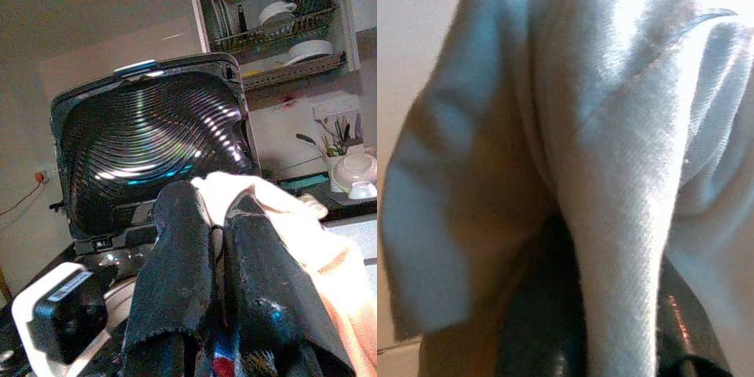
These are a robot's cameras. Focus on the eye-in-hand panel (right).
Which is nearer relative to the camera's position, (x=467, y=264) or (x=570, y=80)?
(x=570, y=80)

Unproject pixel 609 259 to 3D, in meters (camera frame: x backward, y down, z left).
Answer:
(-0.054, 0.011, -0.007)

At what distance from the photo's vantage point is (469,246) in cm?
8.2

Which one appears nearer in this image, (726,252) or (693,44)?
(693,44)

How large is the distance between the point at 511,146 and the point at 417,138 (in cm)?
2.3

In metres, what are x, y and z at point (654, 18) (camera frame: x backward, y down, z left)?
(-0.064, -0.031, -0.016)

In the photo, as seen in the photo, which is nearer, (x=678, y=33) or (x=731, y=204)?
(x=678, y=33)

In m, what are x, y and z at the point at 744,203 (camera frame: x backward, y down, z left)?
(-0.089, 0.004, -0.046)

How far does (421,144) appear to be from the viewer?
0.269 ft

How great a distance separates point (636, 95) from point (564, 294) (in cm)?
3.5

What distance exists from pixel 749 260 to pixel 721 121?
0.128 feet

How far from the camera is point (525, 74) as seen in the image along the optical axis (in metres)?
0.073

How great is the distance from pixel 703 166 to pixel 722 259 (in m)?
0.027

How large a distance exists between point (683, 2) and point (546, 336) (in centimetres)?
6.5

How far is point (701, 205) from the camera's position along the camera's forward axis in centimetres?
8.8

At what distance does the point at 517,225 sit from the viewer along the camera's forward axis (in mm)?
82

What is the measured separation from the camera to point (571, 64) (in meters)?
0.060

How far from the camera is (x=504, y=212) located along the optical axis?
0.083m

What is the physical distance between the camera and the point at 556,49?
0.064 m

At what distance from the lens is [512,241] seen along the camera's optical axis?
8.2 cm

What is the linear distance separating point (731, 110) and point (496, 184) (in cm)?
5.6
